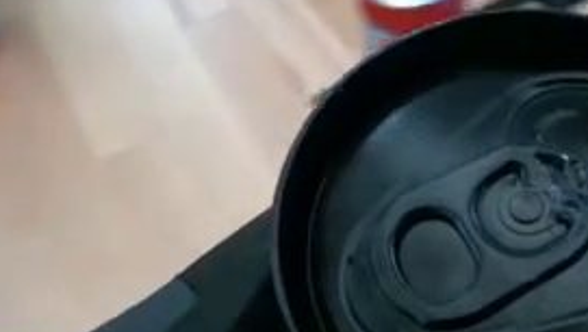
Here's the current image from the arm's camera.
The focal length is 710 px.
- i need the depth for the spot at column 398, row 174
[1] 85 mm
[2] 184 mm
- [1] 85 mm
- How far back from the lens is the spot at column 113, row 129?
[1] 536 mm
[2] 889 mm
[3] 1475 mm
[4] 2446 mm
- [1] 536 mm
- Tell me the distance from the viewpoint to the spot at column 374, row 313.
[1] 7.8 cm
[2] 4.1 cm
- [1] 7.8 cm
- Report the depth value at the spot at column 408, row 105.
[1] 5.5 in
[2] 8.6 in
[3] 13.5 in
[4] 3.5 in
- [4] 3.5 in
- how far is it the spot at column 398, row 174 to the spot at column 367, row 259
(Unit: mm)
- 12 mm.
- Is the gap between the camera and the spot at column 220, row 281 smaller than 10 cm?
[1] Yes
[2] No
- [1] Yes
